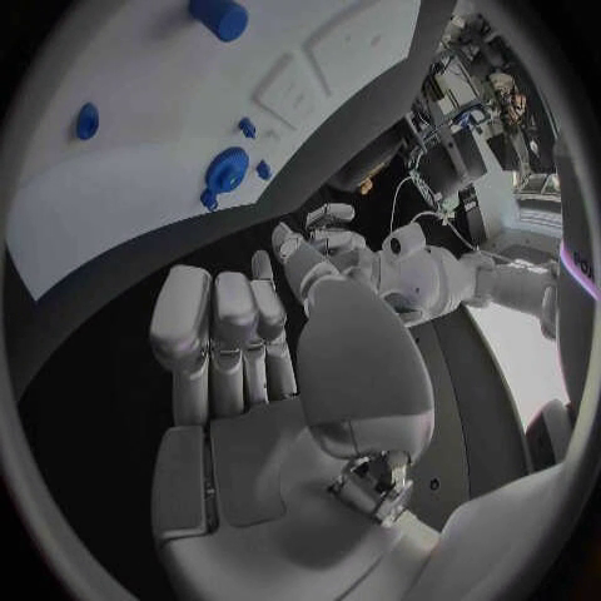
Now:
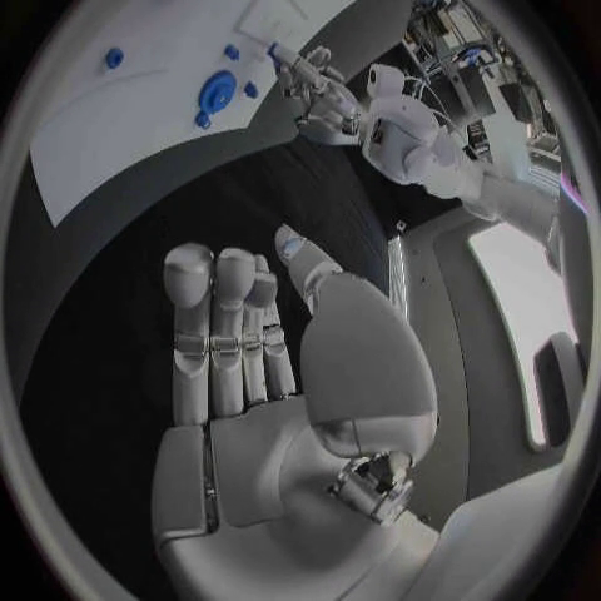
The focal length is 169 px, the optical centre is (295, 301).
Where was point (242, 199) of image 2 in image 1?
[244, 264]
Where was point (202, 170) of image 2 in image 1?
[206, 242]
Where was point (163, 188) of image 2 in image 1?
[163, 260]
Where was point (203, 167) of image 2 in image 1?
[208, 239]
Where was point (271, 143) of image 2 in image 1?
[278, 214]
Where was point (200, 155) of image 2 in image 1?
[206, 229]
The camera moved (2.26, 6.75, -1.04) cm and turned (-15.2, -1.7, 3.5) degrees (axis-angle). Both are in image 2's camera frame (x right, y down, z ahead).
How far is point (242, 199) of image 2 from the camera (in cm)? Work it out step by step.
Same point in image 1: (244, 264)
Lens distortion: too large to triangulate
Depth ≈ 78.1 cm
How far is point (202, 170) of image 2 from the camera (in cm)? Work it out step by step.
Same point in image 1: (206, 242)
Lens distortion: too large to triangulate
Depth ≈ 31.7 cm
